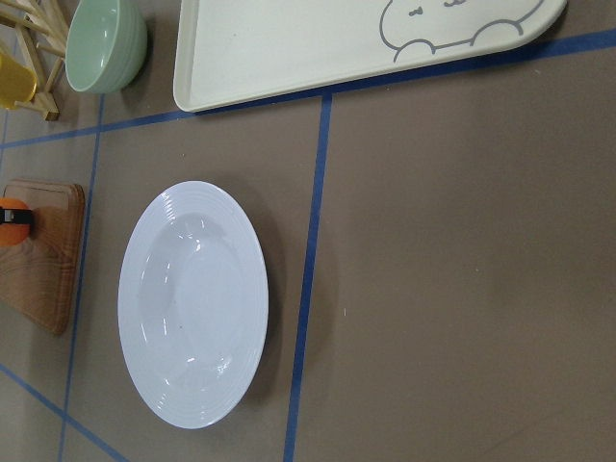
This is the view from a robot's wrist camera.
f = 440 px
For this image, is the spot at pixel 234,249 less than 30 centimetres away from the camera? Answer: No
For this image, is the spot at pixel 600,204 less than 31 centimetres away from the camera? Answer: Yes
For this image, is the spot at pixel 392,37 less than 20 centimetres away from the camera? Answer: No
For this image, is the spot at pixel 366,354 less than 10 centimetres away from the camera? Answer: No
